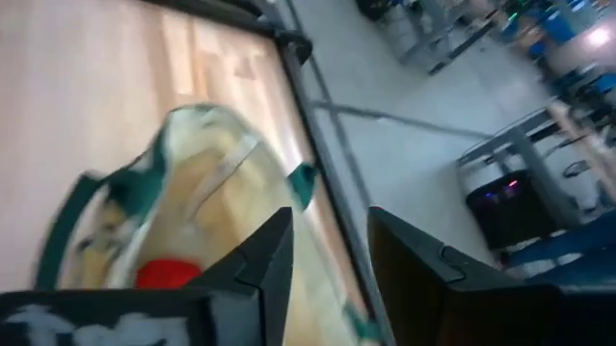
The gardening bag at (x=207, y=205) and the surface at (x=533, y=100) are 255.6 inches apart.
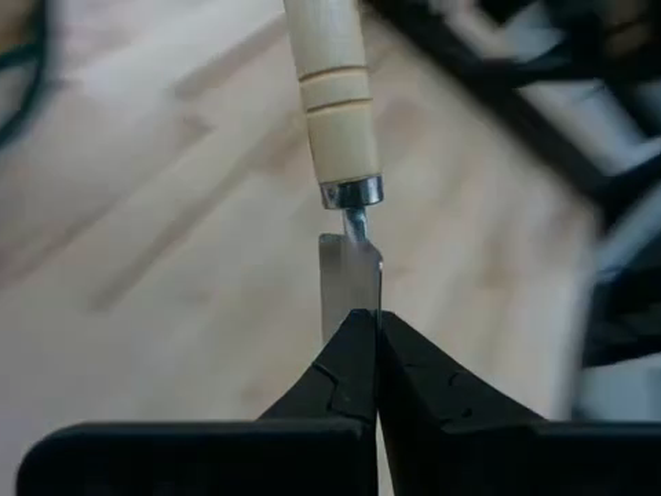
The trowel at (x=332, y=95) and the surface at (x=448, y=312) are 12.6 inches apart.
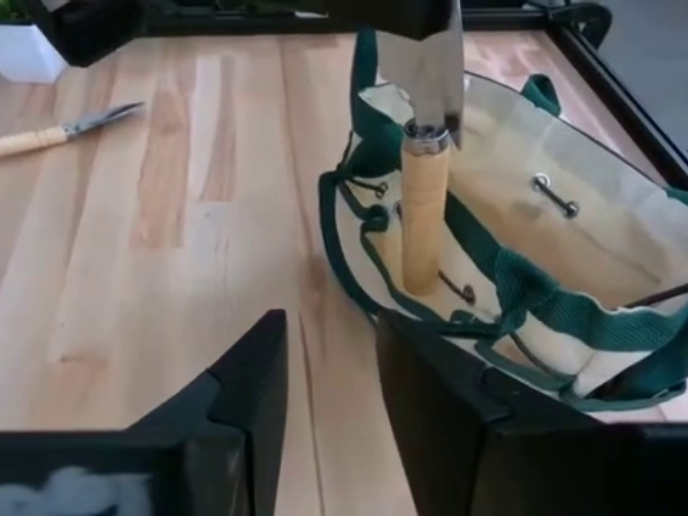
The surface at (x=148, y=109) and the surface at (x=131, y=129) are 1.3 inches apart.
